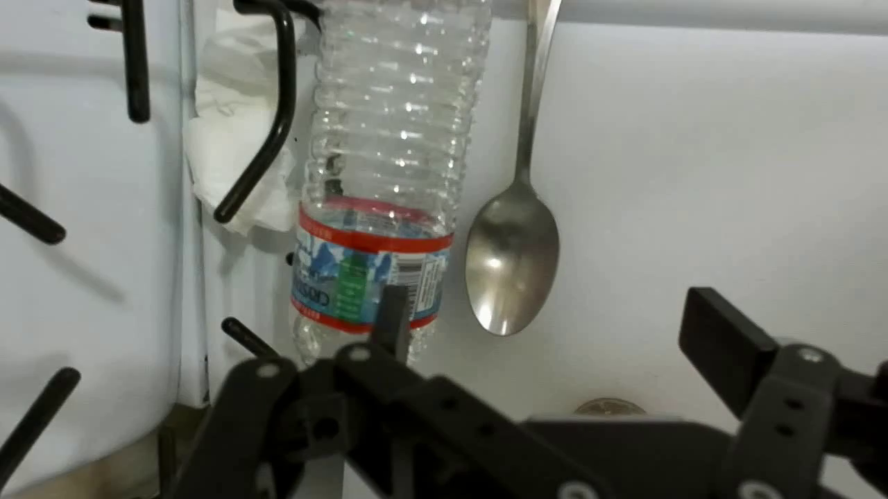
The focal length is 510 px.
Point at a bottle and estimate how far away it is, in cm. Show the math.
Position in the image: (399, 132)
Edge pixels: (304, 171), (461, 187)
Apparent size = √((461 − 304)² + (187 − 171)²) = 158 px
Physical size ≈ 6.3 cm
Depth = focal length × physical size / apparent size = 510 × 6.3 / 158 = 20.3 cm
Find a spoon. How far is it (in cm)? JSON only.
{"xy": [514, 264], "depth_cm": 22.1}
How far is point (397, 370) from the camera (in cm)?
10.8
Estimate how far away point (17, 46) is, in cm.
20.4
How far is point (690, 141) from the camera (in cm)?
20.9
